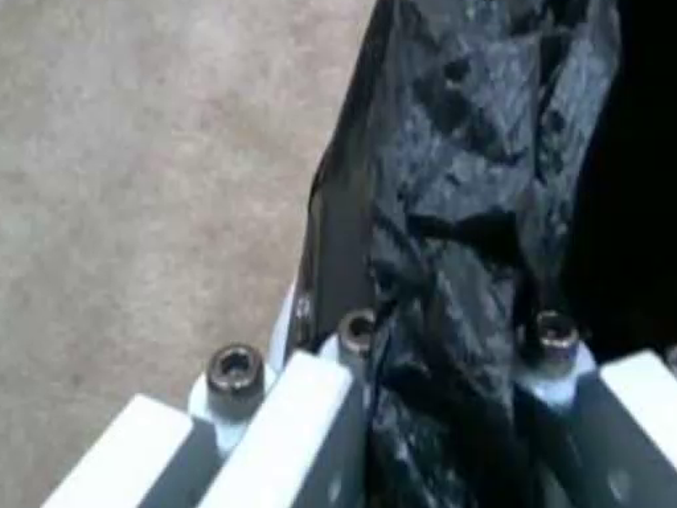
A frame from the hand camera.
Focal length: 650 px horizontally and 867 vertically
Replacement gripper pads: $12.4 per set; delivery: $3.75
1. the depth at the bag at x=503, y=103 (centimeters)? Round it. Number only.
11
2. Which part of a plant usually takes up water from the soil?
The roots
3. How far away does the spot at x=15, y=94 sit from the point where this was shot (centimeters)? Round it. Number only.
60
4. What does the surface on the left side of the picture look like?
Plain, mottled beige-brown
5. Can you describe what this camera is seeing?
White gripper fingers with metal bolts reach in from the bottom of the view. Between them is some crinkled, shiny black plastic-like material, with a very dark area to its right. A mottled beige-brown surface fills the left side.
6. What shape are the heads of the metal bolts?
They are short, round cylinders with a recessed hole in the top.
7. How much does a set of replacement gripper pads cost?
$12.4 per set
